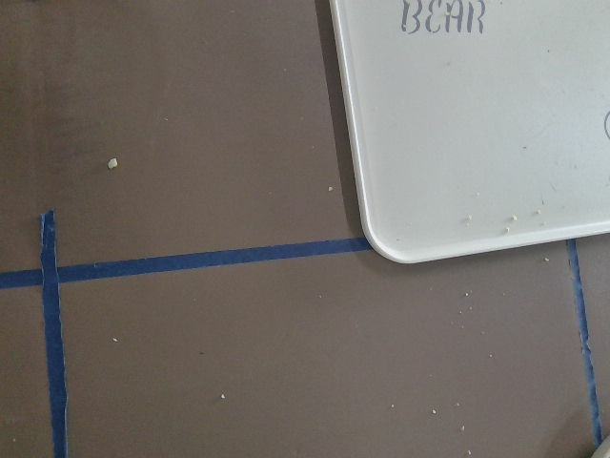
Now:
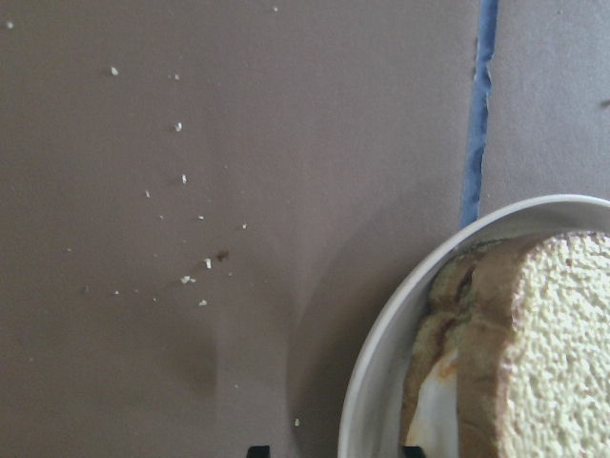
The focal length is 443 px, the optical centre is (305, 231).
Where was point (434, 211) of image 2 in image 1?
[579, 428]
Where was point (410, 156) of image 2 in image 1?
[562, 403]
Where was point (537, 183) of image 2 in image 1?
out of view
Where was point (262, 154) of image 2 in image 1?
[500, 427]
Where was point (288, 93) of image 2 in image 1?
[505, 394]
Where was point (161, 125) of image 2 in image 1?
[458, 430]
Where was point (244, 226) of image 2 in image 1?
out of view
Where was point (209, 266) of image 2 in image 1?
out of view
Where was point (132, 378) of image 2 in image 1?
out of view
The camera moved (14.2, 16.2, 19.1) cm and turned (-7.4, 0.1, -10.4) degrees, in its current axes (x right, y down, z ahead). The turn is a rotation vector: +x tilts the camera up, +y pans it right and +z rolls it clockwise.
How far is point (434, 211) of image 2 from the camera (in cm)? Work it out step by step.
In image 1: (579, 428)
Lens distortion: small
Without the rotation = (579, 428) rotated by (7.4, -0.1, 10.4) degrees = (531, 406)
Shift in y = 406 - 211 = 195 px
Pixels from centre = 406 - 231 = 175 px
Depth = (focal length * move down - pixels from centre * move ahead) / shift = (443 * 16.2 - 175 * 19.1) / 195 = (7176.6 - 3342.5) / 195 = 3834.1 / 195 = 19.7 cm
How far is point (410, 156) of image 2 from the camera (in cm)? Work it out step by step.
In image 1: (562, 403)
Lens distortion: small
Without the rotation = (562, 403) rotated by (7.4, -0.1, 10.4) degrees = (521, 381)
Shift in y = 381 - 156 = 225 px
Pixels from centre = 381 - 231 = 150 px
Depth = (focal length * move down - pixels from centre * move ahead) / shift = (443 * 16.2 - 150 * 19.1) / 225 = (7176.6 - 2865) / 225 = 4311.6 / 225 = 19.2 cm
